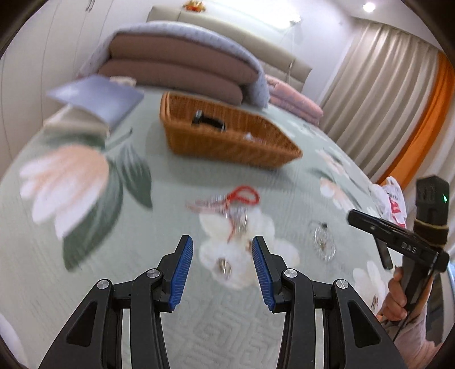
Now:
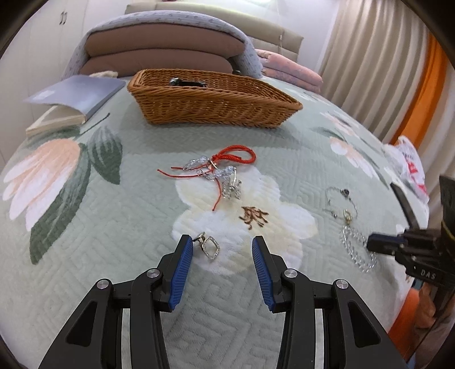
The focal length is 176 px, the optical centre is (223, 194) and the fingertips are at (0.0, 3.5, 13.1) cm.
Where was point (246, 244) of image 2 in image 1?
[249, 269]
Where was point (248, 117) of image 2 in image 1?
[256, 159]
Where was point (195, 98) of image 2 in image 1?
[218, 140]
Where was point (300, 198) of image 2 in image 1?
[289, 236]
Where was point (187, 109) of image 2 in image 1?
[208, 146]
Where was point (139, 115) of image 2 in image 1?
[161, 139]
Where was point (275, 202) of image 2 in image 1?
[270, 238]
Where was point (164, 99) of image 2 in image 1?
[190, 135]
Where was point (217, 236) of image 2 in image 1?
[230, 261]
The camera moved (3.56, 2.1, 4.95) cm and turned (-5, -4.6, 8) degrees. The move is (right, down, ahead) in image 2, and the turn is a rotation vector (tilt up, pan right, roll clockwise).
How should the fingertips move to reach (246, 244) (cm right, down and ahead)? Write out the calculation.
Match in image 1: (249, 269)
Lens distortion: too large to triangulate
Depth ≈ 13.5 cm
Right of the camera ≈ 1.8 cm
Down from the camera ≈ 4.0 cm
Offset = (right, down, depth) − fingertips = (1.8, 4.0, 13.5) − (0.0, 3.5, 13.1) = (1.8, 0.5, 0.4) cm
Would closing now pinch that exact spot? yes
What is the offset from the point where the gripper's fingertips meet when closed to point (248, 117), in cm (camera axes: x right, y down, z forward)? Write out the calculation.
Match in image 1: (256, 159)
Lens distortion: too large to triangulate
Depth ≈ 26.5 cm
Right of the camera ≈ 4.1 cm
Down from the camera ≈ -12.5 cm
Offset = (right, down, depth) − fingertips = (4.1, -12.5, 26.5) − (0.0, 3.5, 13.1) = (4.1, -16.0, 13.4) cm
Would closing now pinch that exact spot? no
